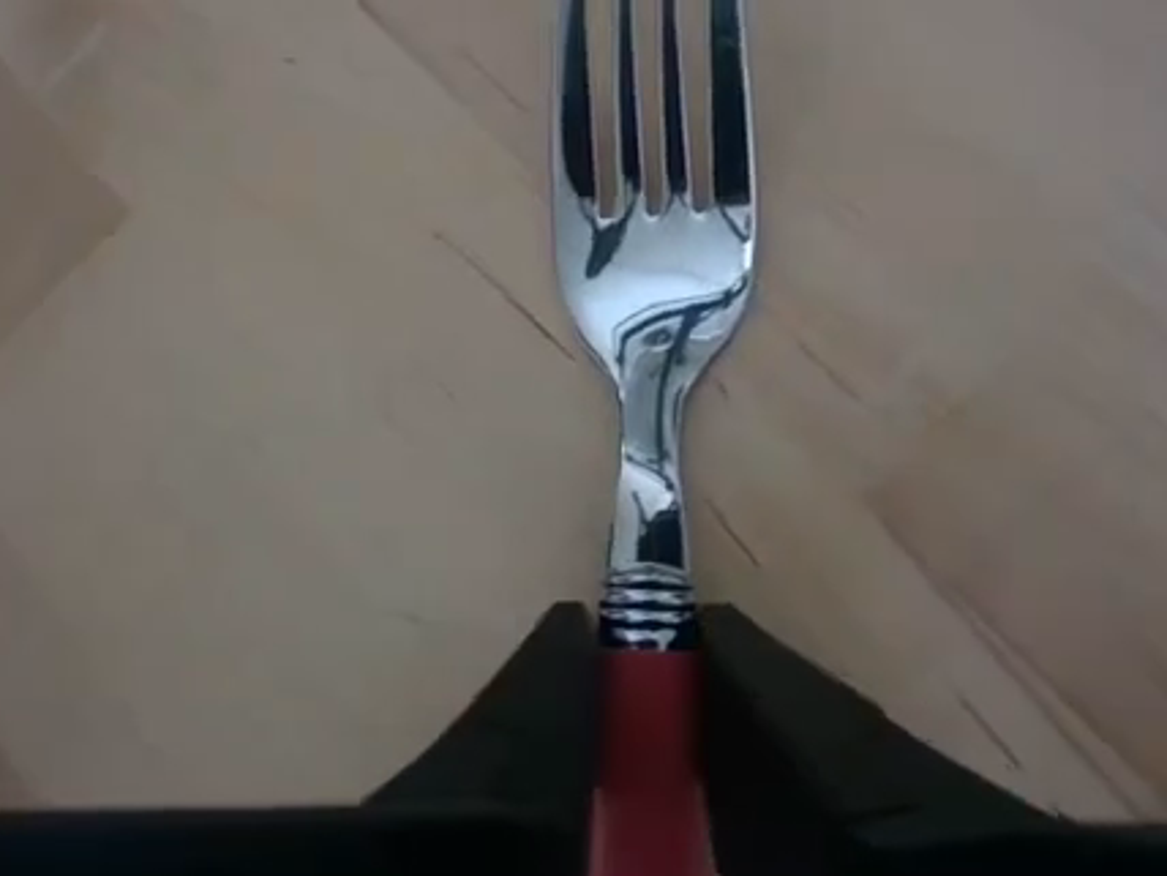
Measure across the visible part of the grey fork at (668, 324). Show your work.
Physical size: about 1.8 cm
Opposite edges: (576, 324), (737, 324)
Apparent size = 737 - 576 = 161 px
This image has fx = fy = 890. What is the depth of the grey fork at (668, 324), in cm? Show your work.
Distance from the camera = focal length * physical size / apparent size = 890 * 1.8 / 161 = 10.0 cm
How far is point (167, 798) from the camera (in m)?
0.107
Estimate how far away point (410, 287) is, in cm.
10.7
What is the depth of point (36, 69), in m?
0.118
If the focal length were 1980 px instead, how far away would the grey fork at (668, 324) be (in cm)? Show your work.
Distance from the camera = focal length * physical size / apparent size = 1980 * 1.8 / 161 = 22.1 cm
